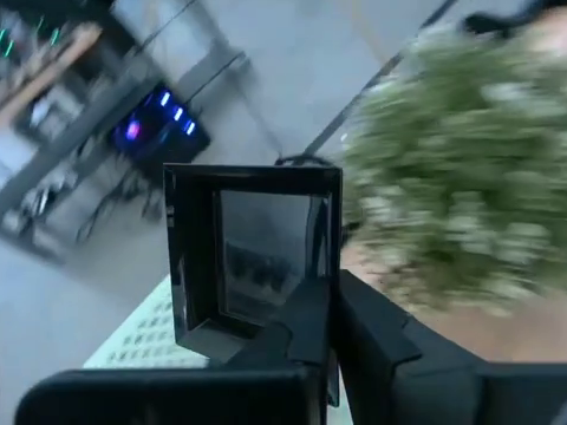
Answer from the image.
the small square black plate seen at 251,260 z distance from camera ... 12.2 cm
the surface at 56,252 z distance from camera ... 255.5 cm
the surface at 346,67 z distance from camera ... 219.6 cm
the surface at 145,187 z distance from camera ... 244.4 cm
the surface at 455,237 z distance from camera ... 19.4 cm
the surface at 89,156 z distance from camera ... 251.6 cm
